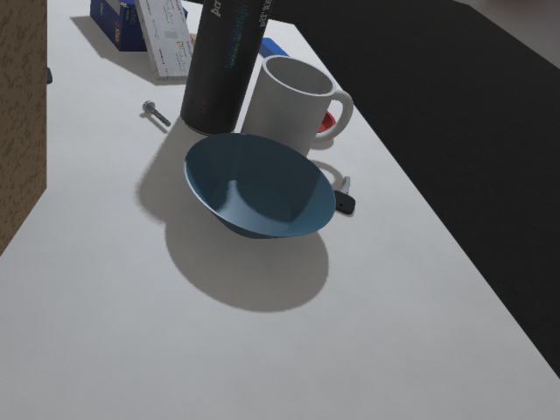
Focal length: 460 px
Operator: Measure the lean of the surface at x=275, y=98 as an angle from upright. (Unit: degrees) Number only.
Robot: 0
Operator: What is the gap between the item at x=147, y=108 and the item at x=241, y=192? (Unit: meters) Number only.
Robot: 0.062
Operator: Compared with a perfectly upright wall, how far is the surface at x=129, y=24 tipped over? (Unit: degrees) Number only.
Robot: 0
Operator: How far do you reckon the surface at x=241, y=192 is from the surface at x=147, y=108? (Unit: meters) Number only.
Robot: 0.125
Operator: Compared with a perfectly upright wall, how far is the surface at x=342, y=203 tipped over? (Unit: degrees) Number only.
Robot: 89
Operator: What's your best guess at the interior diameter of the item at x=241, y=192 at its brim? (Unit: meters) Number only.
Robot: 0.114
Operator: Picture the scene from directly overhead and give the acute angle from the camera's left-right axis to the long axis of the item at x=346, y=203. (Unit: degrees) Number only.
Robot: 74
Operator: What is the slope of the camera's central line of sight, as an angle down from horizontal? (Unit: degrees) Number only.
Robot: 38
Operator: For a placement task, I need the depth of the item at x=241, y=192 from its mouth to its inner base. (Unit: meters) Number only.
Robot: 0.028
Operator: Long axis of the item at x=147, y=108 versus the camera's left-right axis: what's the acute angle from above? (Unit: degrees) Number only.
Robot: 42
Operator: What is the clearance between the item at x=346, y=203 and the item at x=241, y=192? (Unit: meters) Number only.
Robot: 0.034
